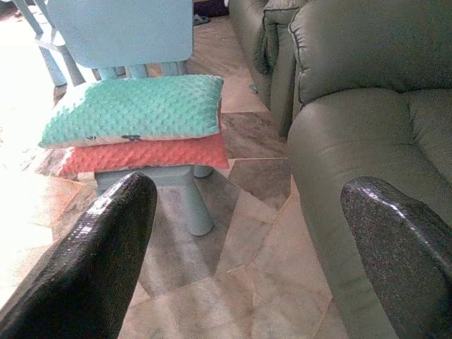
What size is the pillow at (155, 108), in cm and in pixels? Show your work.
Real span ≈ 43.1 cm
Edge pixels: (52, 116), (218, 104)
Span in the image = √((218 − 52)² + (116 − 104)²) = 166 px
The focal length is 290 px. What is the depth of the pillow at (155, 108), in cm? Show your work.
Distance = focal length × real span / span in the image = 290 × 43.1 / 166 = 75.3 cm
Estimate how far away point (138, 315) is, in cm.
84.5
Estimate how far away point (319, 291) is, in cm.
84.6
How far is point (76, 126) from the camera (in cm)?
72.6
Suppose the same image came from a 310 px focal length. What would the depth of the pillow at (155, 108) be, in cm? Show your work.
Distance = focal length × real span / span in the image = 310 × 43.1 / 166 = 80.5 cm
